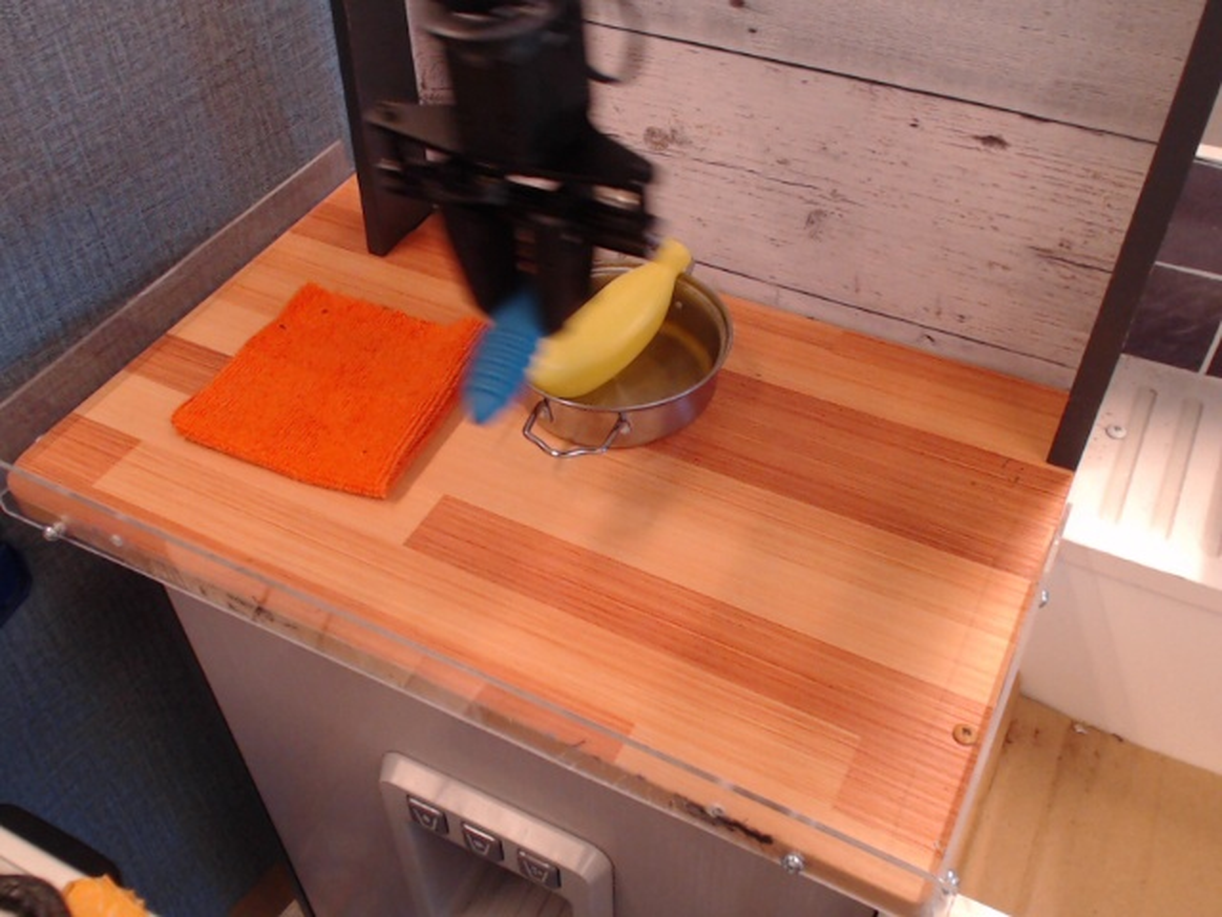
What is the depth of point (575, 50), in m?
0.37
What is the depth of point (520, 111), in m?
0.35
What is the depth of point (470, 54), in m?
0.34
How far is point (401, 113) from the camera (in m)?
0.39
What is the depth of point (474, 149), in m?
0.37
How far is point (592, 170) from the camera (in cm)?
36.0
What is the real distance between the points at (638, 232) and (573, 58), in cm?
5.8
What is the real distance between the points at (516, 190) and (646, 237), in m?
0.05
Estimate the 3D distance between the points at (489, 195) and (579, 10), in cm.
6.6
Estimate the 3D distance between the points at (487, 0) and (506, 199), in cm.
7.1
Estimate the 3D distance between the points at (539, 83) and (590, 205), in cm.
4.4
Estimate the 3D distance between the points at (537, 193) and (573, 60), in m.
0.04
